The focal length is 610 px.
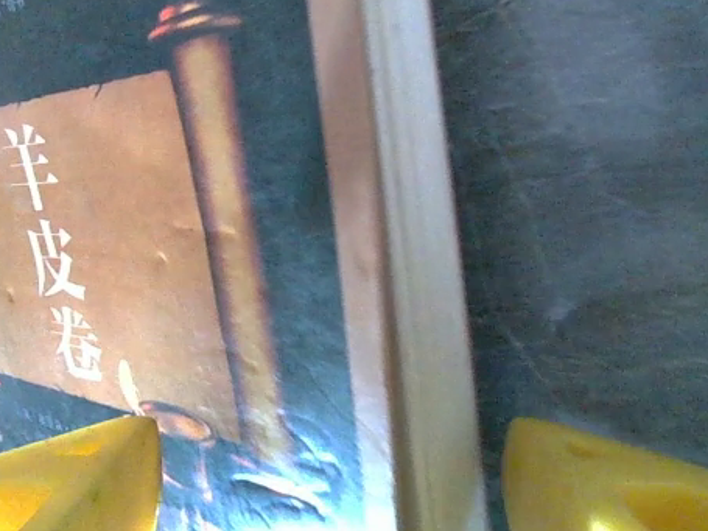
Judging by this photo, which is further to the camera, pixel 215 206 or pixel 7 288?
pixel 7 288

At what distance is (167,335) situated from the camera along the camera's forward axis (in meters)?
0.11

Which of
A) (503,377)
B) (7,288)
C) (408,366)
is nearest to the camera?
(408,366)

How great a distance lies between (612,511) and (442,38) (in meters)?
0.07

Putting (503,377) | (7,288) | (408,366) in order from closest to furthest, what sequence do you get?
(408,366) → (503,377) → (7,288)

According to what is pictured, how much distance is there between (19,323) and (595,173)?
11.8 centimetres

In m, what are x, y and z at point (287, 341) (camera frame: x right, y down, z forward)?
(-0.010, 0.012, 0.094)

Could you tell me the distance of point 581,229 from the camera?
0.09 meters

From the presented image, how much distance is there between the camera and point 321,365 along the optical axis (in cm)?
9.2

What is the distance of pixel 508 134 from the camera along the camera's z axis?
9.4 centimetres

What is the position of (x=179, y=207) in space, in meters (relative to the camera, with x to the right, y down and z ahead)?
(-0.028, -0.009, 0.097)

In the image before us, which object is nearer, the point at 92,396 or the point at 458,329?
the point at 458,329

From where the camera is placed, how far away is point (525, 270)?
0.10 meters

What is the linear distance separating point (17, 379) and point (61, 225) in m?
0.05

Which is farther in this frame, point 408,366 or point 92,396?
point 92,396

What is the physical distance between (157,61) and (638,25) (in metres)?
0.07

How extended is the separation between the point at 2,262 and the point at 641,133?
12.4cm

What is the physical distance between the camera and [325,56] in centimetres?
7.8

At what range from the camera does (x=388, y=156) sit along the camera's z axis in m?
0.08

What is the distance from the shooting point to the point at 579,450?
8.3cm

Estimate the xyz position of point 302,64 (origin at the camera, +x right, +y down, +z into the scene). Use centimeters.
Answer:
(-0.7, -2.7, 7.9)

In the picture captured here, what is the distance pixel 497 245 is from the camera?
101 millimetres
